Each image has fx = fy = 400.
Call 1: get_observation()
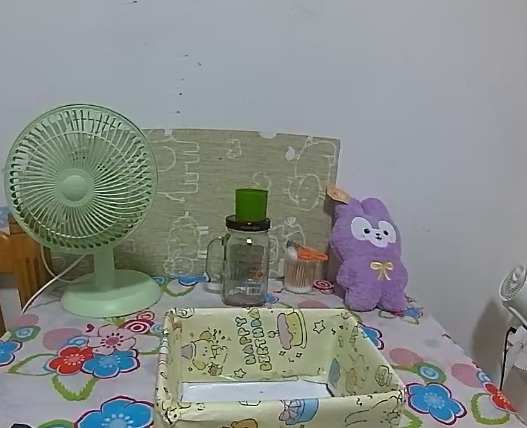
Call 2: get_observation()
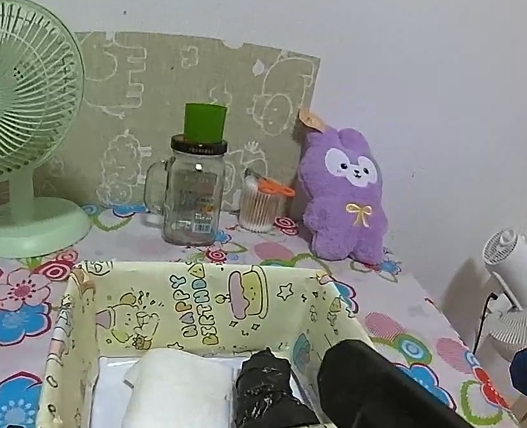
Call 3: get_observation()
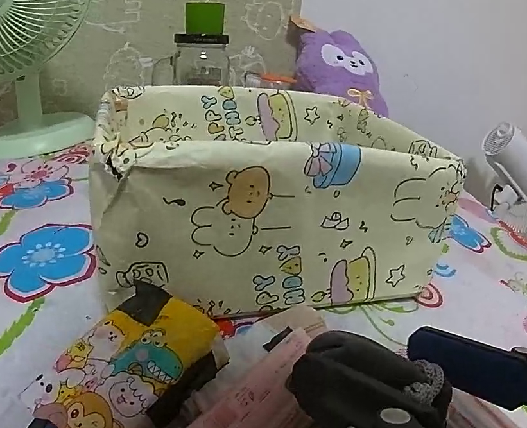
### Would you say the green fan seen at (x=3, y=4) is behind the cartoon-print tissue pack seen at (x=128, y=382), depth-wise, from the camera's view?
yes

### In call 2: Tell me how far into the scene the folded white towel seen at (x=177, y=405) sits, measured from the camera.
23.2cm

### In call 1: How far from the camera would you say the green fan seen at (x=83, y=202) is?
47.7cm

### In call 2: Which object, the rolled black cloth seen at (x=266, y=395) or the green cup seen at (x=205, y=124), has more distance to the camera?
the green cup

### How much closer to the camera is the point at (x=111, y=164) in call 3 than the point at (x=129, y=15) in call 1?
50.6cm

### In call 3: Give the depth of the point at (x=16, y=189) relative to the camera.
33.7cm

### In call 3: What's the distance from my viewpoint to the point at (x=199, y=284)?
18.0cm

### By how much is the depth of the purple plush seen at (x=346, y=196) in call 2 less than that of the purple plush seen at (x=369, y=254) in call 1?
10.1cm

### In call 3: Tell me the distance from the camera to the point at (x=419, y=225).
21.3cm

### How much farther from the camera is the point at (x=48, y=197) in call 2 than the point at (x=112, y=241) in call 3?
39.8cm

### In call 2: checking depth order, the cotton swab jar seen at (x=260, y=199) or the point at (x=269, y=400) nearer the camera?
the point at (x=269, y=400)

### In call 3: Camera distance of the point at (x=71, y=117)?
52.6cm

